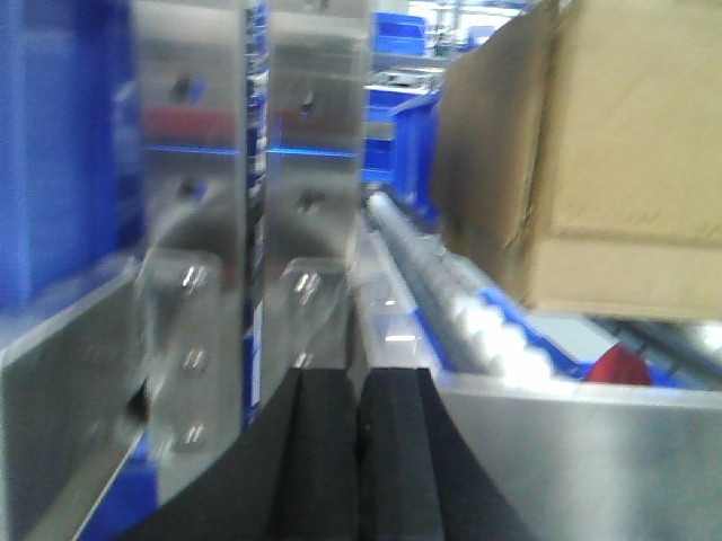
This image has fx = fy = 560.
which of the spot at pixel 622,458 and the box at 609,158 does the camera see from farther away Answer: box at 609,158
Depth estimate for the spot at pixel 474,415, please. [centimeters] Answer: 19.2
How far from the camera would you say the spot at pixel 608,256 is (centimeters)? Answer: 34.5
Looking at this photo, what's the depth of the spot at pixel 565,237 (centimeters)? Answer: 33.9
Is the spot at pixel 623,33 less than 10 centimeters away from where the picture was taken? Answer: no
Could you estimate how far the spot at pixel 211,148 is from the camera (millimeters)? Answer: 271
